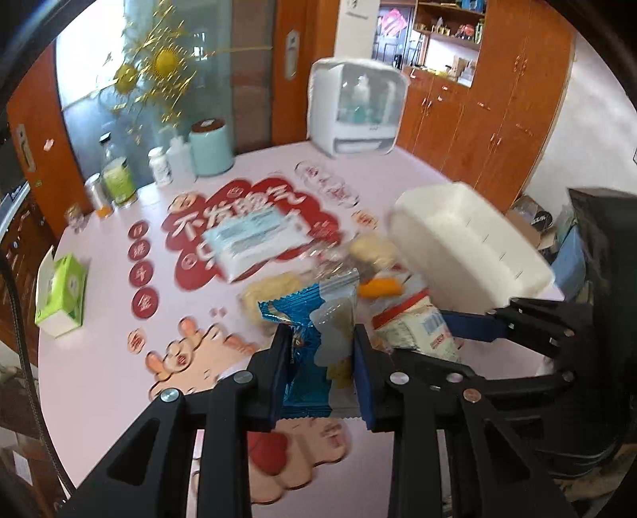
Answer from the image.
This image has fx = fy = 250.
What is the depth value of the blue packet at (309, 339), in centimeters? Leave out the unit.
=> 9.7
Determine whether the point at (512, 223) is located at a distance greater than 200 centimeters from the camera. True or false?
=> False
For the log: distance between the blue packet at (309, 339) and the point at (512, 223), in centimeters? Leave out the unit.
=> 181.8
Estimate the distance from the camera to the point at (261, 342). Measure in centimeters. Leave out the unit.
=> 30.9
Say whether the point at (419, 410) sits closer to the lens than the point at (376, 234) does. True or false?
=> True
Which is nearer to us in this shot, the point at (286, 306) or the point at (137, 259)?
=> point at (286, 306)
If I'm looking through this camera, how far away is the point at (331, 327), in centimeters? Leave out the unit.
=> 9.9
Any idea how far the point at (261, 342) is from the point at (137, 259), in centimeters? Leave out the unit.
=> 29.7
